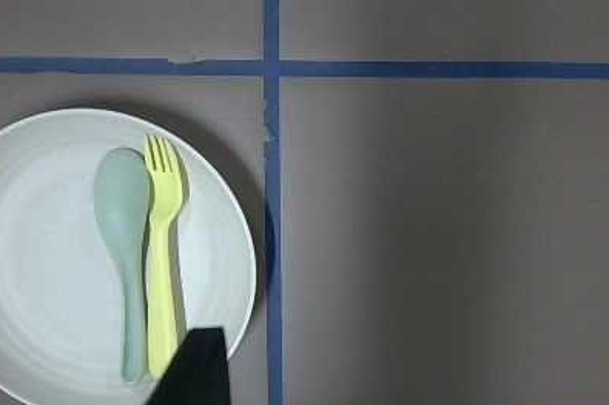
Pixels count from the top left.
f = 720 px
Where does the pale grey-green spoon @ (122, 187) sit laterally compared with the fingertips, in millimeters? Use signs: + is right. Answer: -183
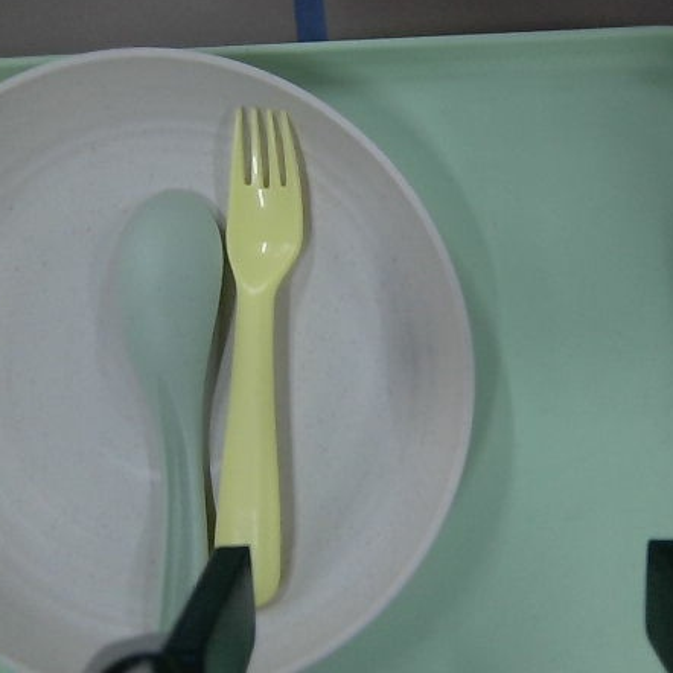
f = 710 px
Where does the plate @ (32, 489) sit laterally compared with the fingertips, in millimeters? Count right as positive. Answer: -137
